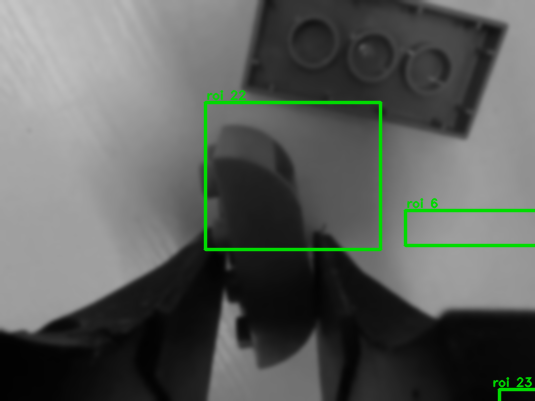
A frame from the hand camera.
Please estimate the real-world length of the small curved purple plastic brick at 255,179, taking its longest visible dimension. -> Roughly 6.8 centimeters.
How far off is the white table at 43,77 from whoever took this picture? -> Roughly 13.1 centimeters.
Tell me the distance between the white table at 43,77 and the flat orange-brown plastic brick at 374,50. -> Roughly 9.1 centimeters.
